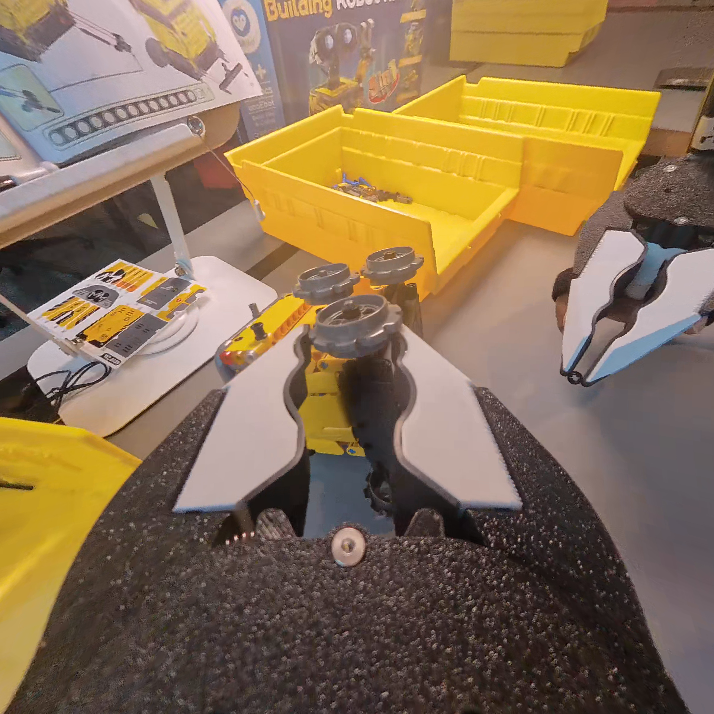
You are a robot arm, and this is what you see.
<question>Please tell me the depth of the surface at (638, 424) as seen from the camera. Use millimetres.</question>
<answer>About 237 millimetres.</answer>
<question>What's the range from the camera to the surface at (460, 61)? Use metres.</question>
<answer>0.731 metres from the camera.</answer>
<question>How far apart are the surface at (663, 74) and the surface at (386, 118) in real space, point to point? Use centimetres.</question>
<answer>56.5 centimetres or so.</answer>
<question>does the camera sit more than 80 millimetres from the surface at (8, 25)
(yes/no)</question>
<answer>yes</answer>
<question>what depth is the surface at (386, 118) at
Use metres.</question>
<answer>It's about 0.412 metres away.</answer>
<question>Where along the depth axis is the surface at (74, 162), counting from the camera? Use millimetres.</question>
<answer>The surface at (74, 162) sits about 189 millimetres away.</answer>
